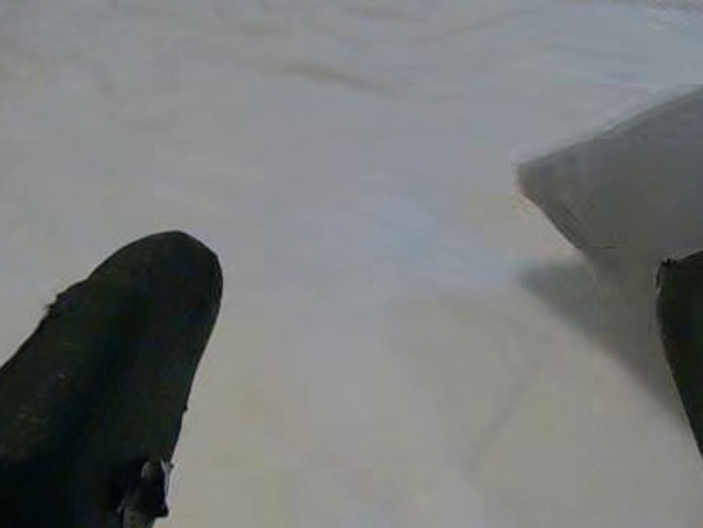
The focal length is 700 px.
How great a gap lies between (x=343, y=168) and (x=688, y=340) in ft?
1.26

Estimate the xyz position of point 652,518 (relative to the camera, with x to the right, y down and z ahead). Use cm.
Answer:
(11.4, 9.7, 26.4)

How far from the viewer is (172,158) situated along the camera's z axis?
1.672ft

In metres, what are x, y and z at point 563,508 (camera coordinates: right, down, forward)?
(0.083, 0.095, 0.273)

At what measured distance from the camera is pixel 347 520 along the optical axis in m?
0.29

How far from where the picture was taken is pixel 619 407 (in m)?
0.30

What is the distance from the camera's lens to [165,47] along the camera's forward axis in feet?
2.17

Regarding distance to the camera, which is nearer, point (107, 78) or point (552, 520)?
point (552, 520)

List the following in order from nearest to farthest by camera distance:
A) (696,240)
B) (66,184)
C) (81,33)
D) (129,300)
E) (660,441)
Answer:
(129,300) → (696,240) → (660,441) → (66,184) → (81,33)

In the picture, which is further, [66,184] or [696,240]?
[66,184]

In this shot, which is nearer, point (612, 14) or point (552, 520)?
point (552, 520)

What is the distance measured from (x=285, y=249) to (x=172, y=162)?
5.70 inches

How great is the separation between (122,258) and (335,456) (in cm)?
23.4

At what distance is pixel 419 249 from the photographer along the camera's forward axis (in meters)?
0.39

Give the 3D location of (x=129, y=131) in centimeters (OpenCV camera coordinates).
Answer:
(-17.5, -10.5, 55.0)

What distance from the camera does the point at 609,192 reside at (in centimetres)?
27.2

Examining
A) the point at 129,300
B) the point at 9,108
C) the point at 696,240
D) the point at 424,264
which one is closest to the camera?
the point at 129,300

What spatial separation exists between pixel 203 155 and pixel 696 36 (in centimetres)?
39.0

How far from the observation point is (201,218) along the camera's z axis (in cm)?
45.0

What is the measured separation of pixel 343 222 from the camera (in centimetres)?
42.4

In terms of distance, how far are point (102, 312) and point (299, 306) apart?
0.30 m

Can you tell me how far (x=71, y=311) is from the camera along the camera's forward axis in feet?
0.25

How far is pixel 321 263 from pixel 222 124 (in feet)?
0.63
